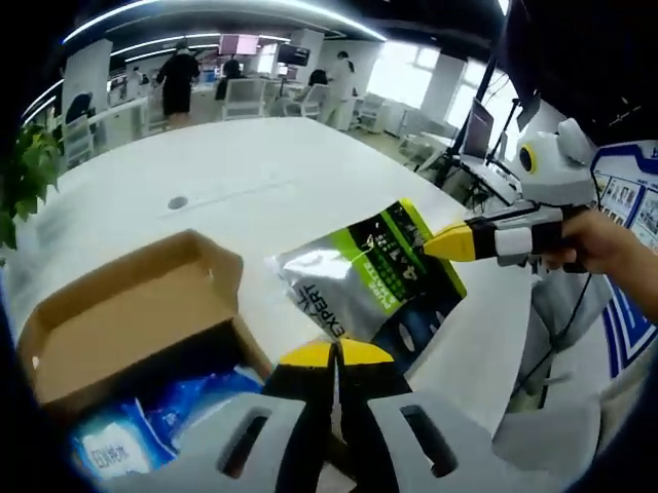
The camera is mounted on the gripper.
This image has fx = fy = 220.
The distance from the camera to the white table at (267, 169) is 18 inches.
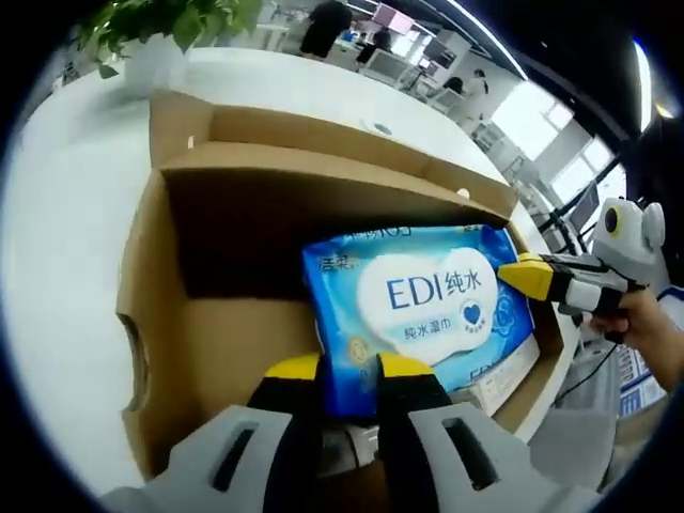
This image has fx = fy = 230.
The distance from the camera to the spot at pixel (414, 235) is 6 inches.
